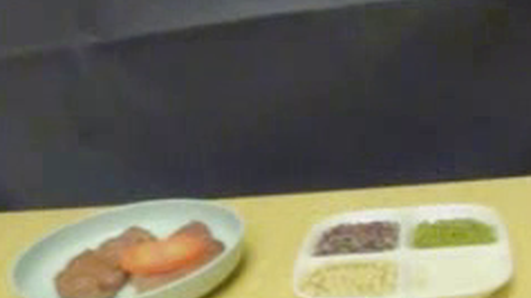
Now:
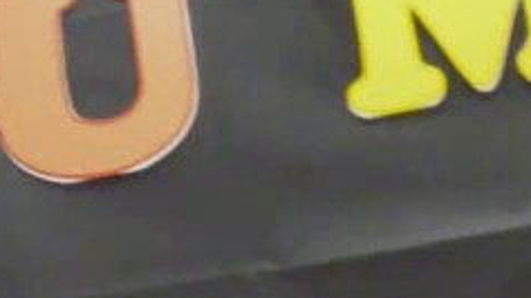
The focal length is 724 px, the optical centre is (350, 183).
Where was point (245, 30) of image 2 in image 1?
out of view
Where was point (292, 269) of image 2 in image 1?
[106, 48]
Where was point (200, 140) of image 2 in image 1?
out of view
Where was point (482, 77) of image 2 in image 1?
out of view
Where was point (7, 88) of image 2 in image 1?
out of view
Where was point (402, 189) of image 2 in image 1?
out of view
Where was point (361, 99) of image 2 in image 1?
out of view
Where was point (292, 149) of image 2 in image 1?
out of view
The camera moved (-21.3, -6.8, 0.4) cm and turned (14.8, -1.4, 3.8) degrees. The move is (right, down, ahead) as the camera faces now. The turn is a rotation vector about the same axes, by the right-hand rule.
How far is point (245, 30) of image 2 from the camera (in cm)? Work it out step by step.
In image 1: out of view, so can't triangulate
Estimated depth ~ 85.8 cm
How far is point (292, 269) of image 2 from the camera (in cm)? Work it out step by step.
In image 1: (106, 48)
Lens distortion: too large to triangulate
Estimated depth ~ 85.6 cm
